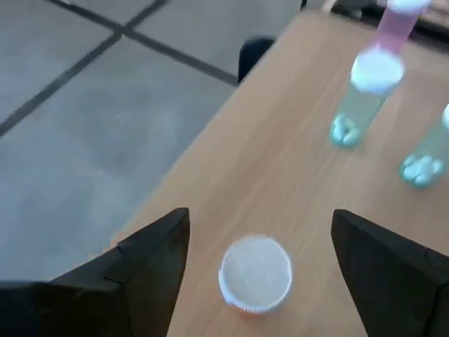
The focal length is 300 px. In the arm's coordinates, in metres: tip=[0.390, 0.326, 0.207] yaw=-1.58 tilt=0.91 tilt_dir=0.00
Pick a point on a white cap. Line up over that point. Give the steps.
White cap: at (256, 274)
Spot straight below the gripper: (266, 230)
Gap right in the picture ≈ -0.004 m
Gap up in the picture ≈ -0.016 m
Picture right, in the arm's axes = (cos(yaw), sin(yaw)) = (cos(-1.58), sin(-1.58)) = (-0.009, -1.000)
Picture up, in the arm's axes = (-sin(yaw), cos(yaw)) = (1.000, -0.009)
Move = gap right × picture right + gap up × picture up = -0.004 × (-0.009, -1.000) + (-0.016) × (1.000, -0.009) = (-0.016, 0.004) m
Goal = tip + move = (0.390, 0.326) + (-0.016, 0.004) = (0.374, 0.330) m
Distance to move = √((-0.016)² + 0.004²) = 0.016 m
Already lined up (within 0.02 m)? 0.016 < 0.02, so yes
